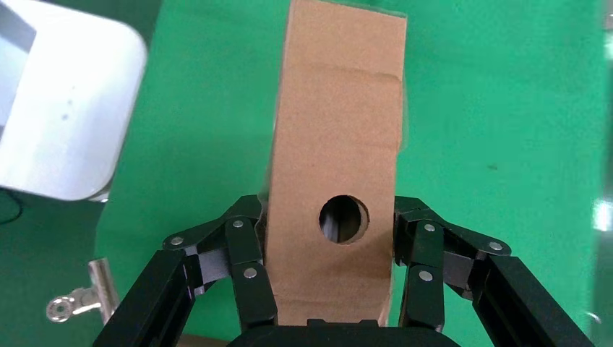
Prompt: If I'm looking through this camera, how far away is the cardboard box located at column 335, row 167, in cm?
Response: Close to 12.4cm.

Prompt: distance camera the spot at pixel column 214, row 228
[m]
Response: Somewhere near 0.118m.

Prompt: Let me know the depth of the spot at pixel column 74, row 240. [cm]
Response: Maybe 35.9cm.

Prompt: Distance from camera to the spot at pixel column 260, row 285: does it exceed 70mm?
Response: yes

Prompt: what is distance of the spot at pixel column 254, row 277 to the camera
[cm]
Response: Its depth is about 9.0cm.

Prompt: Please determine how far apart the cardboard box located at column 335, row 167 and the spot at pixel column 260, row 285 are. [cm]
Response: roughly 5.5cm

